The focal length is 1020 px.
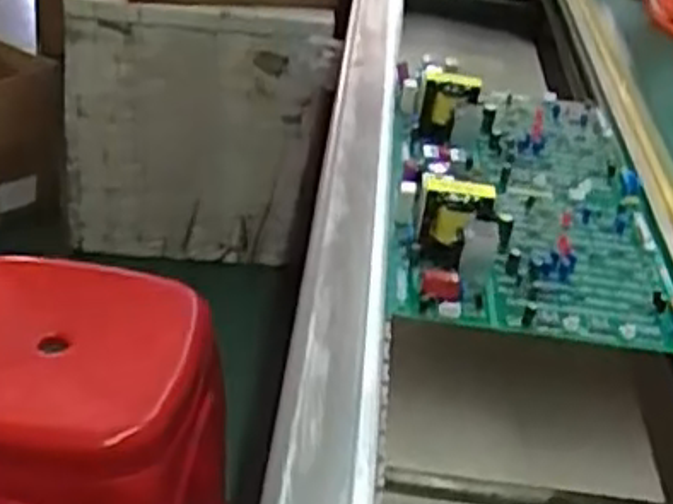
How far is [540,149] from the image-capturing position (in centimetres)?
77.5

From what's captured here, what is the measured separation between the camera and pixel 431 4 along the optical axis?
1234 millimetres

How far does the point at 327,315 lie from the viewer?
21.87 inches

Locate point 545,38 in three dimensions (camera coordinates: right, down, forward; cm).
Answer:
(27.2, -27.8, 130.9)

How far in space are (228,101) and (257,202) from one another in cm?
28.0

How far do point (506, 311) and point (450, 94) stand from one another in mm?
223

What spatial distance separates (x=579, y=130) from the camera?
2.679 ft

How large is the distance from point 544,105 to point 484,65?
1.374 feet

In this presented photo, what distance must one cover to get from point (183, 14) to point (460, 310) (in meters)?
1.164

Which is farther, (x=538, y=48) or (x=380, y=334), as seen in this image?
(x=538, y=48)

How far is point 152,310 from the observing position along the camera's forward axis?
101.7cm

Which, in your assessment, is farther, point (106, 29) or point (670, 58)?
point (106, 29)

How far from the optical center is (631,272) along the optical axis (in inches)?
25.30

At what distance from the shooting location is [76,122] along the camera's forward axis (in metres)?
1.649

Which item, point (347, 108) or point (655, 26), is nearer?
point (347, 108)

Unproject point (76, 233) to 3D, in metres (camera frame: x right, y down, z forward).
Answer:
(-0.461, -0.033, 1.808)

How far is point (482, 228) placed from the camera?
605 mm

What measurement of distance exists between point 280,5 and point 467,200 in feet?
3.605

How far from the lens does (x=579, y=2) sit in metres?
1.174

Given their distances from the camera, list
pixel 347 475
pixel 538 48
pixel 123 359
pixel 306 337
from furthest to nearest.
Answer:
pixel 538 48, pixel 123 359, pixel 306 337, pixel 347 475

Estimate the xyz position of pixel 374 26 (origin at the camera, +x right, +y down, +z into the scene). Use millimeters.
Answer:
(36, -213, 955)

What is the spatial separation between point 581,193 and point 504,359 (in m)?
0.130

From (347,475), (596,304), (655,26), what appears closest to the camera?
(347,475)
